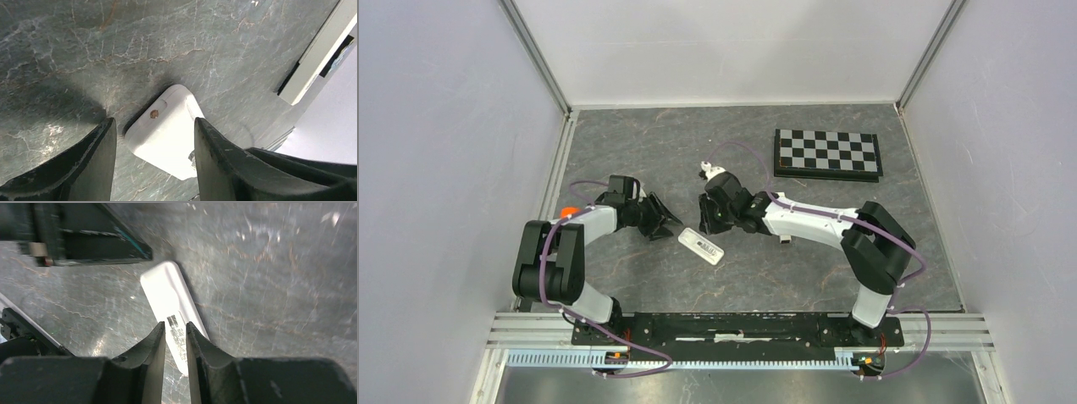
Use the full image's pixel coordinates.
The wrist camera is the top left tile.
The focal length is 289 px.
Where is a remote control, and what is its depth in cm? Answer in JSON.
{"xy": [327, 46], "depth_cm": 33.6}
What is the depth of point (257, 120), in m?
0.410
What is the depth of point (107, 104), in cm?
14.2
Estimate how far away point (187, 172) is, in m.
0.226
